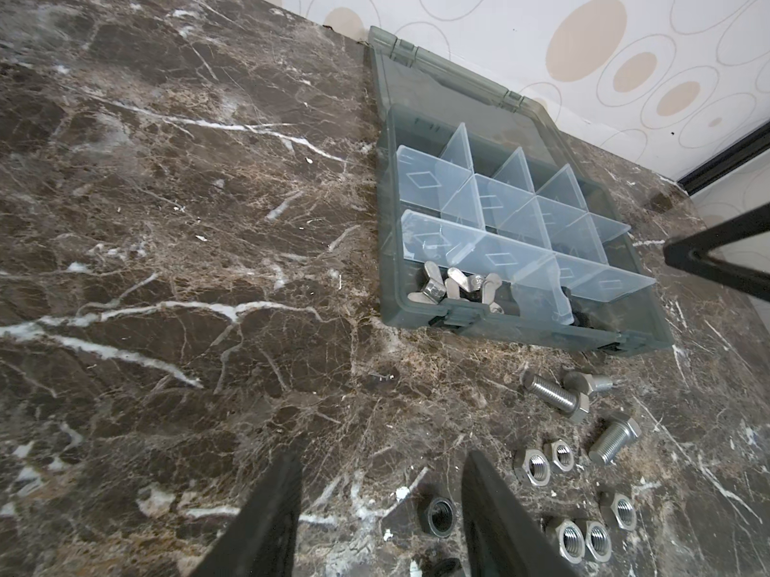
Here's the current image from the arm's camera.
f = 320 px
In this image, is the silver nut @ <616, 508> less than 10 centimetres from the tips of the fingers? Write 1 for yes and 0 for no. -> 0
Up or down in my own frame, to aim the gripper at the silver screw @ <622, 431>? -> down
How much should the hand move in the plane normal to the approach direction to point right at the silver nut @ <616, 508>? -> right by 18.9 centimetres, down by 17.6 centimetres
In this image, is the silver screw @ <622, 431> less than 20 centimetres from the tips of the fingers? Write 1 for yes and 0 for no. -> 0
